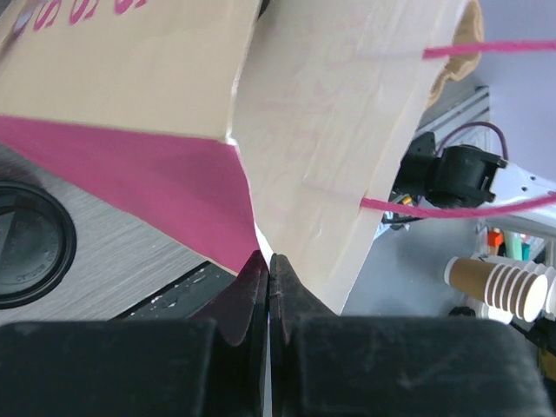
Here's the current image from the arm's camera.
- depth to point (496, 119): 766 mm
- which nearer point (320, 115) or point (404, 301): point (320, 115)
- measured depth of point (385, 110): 176 mm
- point (189, 312) camera depth: 426 mm
- sensor-to-point (238, 321) distance: 77 mm
- distance camera to point (70, 311): 346 mm
